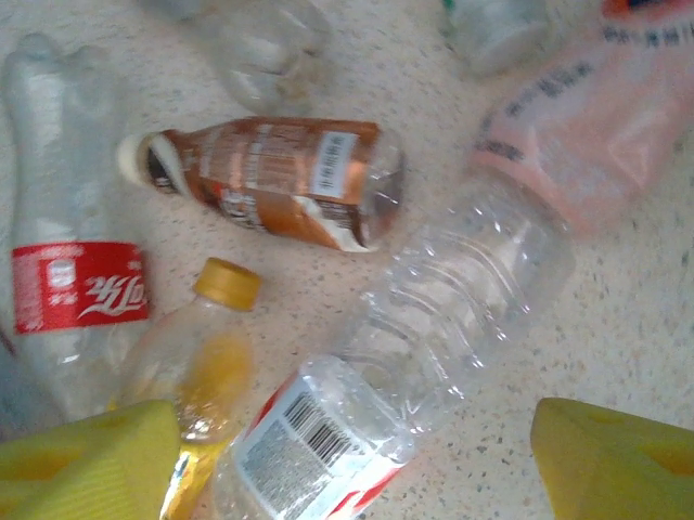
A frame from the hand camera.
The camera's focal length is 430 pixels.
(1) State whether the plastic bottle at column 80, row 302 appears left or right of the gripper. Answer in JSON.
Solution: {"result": "left"}
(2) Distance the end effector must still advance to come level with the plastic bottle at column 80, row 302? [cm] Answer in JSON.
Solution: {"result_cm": 11.6}
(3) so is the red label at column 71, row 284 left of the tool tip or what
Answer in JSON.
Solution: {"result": true}
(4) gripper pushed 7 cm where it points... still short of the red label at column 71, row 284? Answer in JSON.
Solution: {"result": true}
